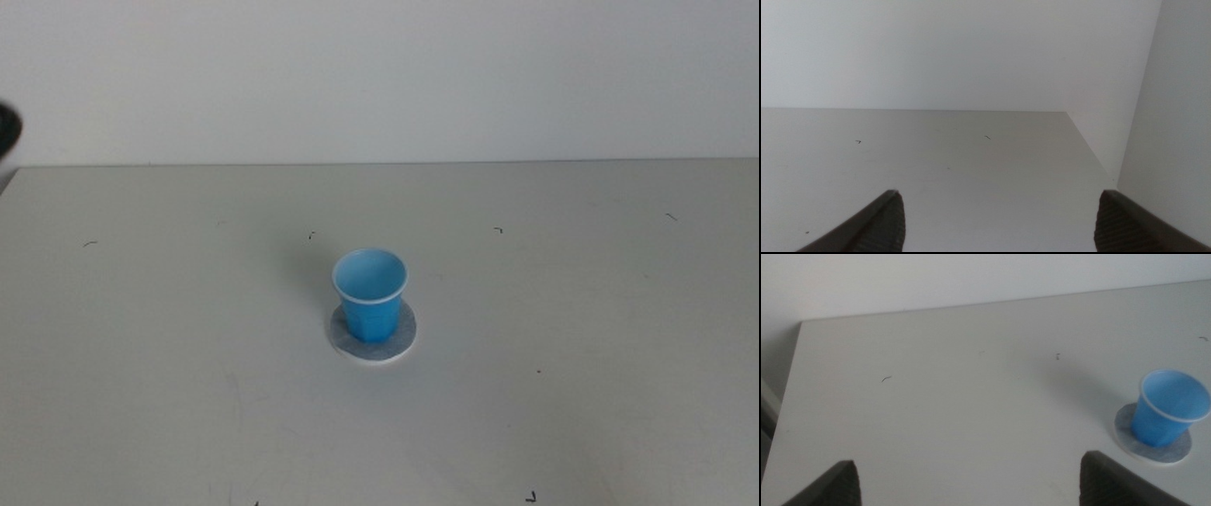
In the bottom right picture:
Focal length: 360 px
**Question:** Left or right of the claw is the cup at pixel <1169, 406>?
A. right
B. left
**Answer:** A

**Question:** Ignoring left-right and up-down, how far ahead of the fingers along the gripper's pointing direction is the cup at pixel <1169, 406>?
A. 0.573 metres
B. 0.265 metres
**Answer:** B

